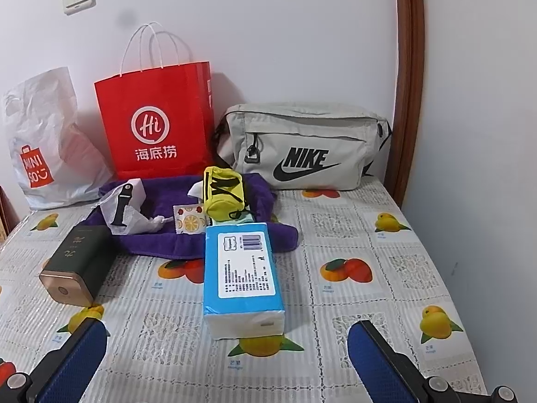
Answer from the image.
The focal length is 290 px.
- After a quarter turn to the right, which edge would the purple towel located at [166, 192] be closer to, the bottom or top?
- top
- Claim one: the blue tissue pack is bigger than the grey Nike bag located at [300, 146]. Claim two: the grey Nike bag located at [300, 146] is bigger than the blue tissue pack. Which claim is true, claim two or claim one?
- claim two
